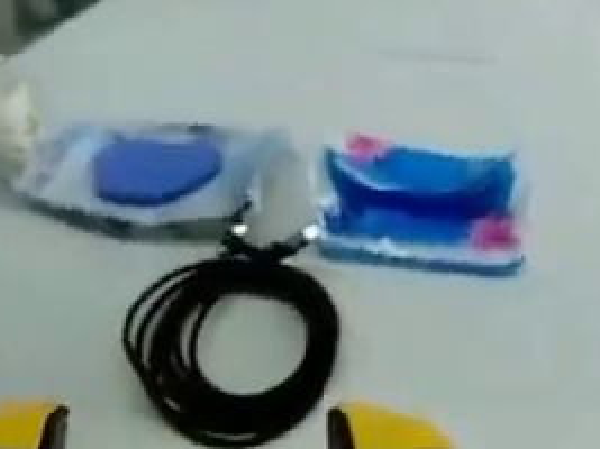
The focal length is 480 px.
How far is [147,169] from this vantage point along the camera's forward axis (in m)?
0.348

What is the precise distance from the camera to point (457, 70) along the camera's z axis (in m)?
0.449

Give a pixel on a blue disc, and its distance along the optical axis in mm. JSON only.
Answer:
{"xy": [153, 169], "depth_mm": 346}

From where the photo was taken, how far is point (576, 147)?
0.342 meters

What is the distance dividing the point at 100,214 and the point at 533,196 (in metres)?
0.308

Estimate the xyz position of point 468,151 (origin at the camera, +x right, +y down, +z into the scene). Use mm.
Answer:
(132, -53, 350)

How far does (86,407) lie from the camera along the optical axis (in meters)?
0.215

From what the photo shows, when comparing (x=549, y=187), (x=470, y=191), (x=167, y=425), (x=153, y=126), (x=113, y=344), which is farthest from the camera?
(x=153, y=126)

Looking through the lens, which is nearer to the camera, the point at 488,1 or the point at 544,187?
the point at 544,187

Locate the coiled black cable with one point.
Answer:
[232, 346]

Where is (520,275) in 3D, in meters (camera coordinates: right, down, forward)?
(0.132, 0.031, 0.261)

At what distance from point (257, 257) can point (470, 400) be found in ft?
0.466

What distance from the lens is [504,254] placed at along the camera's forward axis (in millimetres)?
268

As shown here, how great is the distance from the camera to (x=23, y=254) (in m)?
0.302

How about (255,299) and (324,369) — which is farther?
(255,299)

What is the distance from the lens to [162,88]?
48.1 centimetres

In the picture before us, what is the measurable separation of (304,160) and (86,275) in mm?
179

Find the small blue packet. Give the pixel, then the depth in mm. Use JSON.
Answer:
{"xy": [423, 203], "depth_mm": 294}

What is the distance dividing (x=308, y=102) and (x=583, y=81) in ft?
0.966

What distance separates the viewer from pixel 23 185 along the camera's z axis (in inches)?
13.52
